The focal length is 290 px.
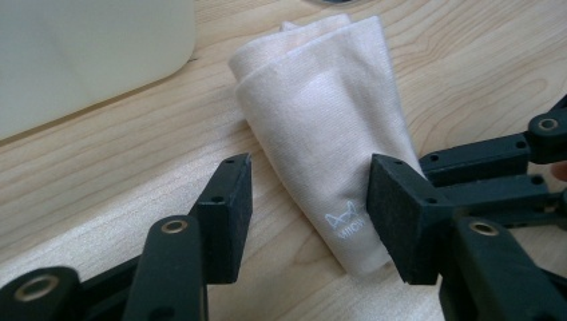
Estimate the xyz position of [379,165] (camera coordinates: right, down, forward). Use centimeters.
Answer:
(2.8, 0.1, 8.4)

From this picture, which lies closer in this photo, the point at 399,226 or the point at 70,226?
the point at 399,226

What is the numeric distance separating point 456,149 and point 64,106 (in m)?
0.151

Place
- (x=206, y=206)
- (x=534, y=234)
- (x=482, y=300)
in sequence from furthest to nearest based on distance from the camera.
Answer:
(x=534, y=234) > (x=206, y=206) > (x=482, y=300)

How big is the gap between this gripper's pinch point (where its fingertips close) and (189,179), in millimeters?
48

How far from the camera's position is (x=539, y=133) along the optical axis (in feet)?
0.322

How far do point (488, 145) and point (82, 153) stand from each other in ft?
0.509

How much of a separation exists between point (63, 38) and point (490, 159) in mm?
149

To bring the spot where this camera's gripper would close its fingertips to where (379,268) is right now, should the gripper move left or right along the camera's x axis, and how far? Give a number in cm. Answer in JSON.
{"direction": "right", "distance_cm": 2.6}

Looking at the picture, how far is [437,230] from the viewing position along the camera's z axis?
0.065 m

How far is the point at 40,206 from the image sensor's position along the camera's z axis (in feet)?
0.332

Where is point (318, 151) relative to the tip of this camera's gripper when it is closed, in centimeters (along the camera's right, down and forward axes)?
(0.2, -0.9, -1.4)

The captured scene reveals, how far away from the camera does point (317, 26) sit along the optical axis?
10.1 cm

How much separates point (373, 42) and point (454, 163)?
0.176ft

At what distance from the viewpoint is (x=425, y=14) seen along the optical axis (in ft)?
0.646

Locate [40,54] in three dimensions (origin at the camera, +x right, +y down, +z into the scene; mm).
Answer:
(-75, -33, 89)

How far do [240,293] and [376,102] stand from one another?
0.263 ft

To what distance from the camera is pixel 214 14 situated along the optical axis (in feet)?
0.528

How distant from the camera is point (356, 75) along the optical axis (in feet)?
0.323

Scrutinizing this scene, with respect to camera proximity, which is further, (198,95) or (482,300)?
(198,95)

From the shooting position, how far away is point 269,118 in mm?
96

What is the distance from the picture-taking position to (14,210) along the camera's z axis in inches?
3.90

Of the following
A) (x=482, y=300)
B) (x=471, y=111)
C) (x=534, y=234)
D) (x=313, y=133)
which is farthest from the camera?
(x=471, y=111)

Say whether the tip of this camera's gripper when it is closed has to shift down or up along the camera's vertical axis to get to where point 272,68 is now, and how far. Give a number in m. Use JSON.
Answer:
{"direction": "up", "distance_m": 0.036}

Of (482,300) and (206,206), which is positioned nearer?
(482,300)

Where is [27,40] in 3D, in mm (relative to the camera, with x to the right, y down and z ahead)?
(-75, -35, 84)

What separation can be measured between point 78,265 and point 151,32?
8.6 cm
